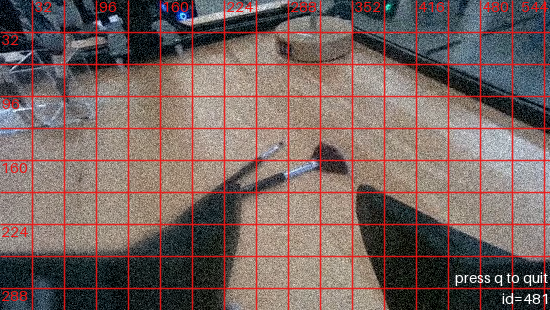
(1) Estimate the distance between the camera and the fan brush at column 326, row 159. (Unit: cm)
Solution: about 30.0 cm
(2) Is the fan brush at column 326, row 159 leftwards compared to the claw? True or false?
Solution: false
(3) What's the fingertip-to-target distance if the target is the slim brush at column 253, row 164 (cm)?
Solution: about 19.1 cm
